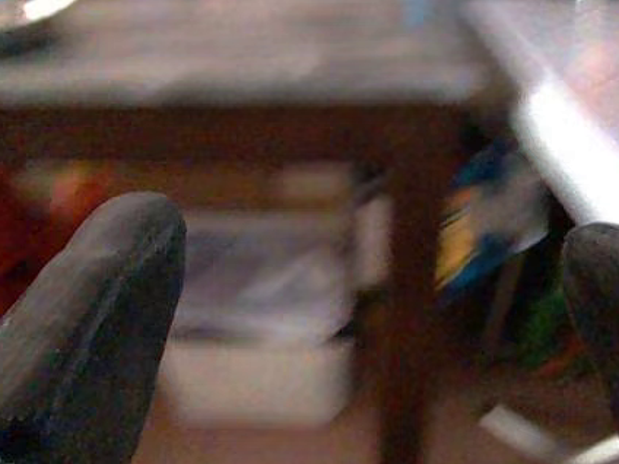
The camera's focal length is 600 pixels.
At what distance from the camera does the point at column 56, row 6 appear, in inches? 23.3
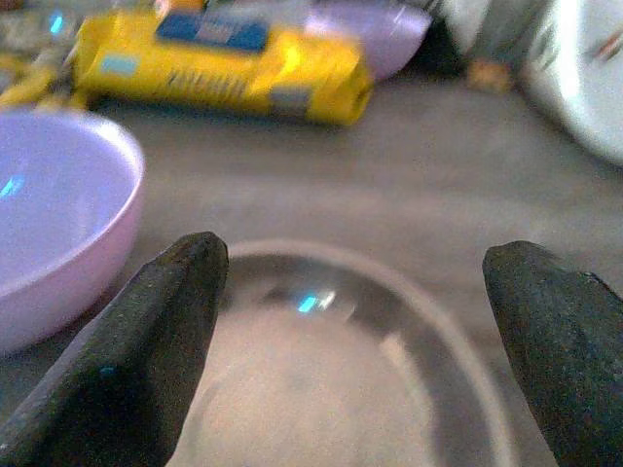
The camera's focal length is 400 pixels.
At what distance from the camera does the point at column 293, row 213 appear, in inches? 10.0
